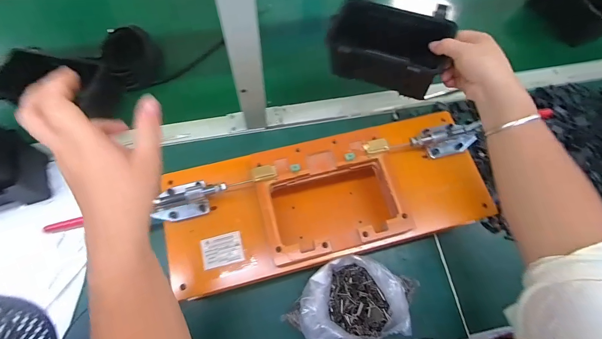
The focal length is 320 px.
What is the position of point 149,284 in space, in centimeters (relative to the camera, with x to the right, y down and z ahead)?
(-13.7, 10.4, 28.5)

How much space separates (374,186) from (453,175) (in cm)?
12.3

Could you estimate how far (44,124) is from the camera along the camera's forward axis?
24.9cm

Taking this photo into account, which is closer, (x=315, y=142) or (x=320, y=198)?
(x=315, y=142)

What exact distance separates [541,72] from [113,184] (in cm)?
83.0

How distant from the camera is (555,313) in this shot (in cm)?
33.7

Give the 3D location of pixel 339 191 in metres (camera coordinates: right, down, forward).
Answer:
(0.065, 0.037, 0.529)

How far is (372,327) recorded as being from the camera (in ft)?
1.490

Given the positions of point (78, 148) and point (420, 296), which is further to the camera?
point (420, 296)

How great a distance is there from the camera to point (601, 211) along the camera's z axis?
357 mm

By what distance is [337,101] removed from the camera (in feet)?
2.026

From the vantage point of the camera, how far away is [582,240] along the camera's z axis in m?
0.363

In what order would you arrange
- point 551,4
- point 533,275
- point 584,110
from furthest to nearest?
point 551,4, point 584,110, point 533,275

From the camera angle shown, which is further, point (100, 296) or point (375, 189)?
point (375, 189)

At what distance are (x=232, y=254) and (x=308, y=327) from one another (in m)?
0.143

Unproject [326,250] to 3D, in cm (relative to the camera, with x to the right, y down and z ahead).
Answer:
(3.4, 10.6, 41.3)

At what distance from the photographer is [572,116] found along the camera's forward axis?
1.985ft

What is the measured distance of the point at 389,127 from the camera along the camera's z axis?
21.43 inches

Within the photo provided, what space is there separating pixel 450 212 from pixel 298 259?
25.0 cm

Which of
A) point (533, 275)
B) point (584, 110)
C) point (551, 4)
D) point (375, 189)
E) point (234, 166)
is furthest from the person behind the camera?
point (551, 4)

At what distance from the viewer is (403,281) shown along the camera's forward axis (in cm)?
48.6

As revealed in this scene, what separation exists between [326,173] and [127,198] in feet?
0.893

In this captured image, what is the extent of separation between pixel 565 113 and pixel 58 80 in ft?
2.573
